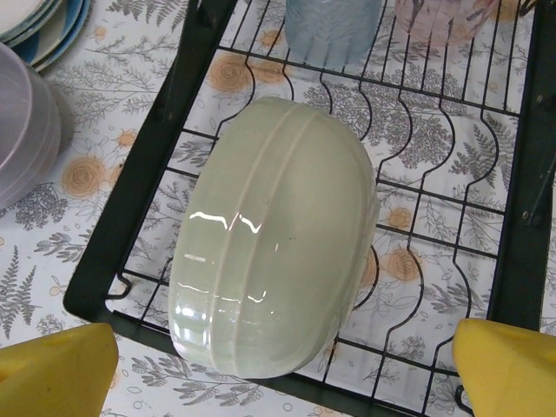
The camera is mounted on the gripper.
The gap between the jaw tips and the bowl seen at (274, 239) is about 4cm.
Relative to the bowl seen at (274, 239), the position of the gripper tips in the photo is lower.
